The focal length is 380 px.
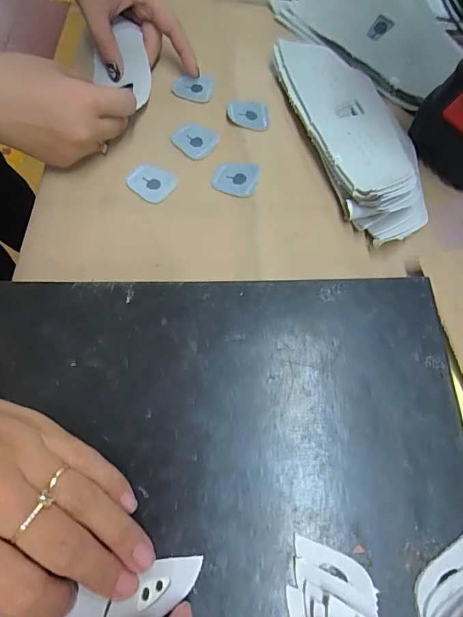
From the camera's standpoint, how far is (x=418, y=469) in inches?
8.42

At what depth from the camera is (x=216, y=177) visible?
0.32 meters

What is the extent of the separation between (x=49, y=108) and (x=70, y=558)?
275 millimetres

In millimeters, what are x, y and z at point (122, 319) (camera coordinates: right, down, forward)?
(-70, 7, 247)

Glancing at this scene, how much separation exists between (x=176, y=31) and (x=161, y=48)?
29 mm

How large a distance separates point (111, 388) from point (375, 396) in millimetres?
157

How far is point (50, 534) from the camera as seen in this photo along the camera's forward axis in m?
0.16

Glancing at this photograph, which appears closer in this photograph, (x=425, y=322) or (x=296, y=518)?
(x=296, y=518)

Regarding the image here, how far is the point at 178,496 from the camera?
0.679ft

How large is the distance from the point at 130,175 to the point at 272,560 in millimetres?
288

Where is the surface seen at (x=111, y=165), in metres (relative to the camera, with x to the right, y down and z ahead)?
(-0.103, -0.123, 0.330)

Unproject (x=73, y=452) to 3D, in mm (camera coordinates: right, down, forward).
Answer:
(-77, 70, 187)

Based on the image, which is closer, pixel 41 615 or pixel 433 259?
pixel 41 615

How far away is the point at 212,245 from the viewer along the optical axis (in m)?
0.30

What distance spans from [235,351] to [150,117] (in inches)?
9.72

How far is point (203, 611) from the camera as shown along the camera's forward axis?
18.8 centimetres

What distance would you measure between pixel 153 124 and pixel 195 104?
1.75 inches

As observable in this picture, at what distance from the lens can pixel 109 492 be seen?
18.7 centimetres

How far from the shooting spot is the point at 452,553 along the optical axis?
19.5cm

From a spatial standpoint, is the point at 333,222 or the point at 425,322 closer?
the point at 425,322

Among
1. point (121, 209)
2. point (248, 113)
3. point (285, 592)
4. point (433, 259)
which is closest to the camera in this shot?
point (285, 592)

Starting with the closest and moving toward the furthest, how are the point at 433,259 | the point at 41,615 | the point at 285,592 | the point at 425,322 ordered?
the point at 41,615
the point at 285,592
the point at 425,322
the point at 433,259

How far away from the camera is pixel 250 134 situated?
0.34m
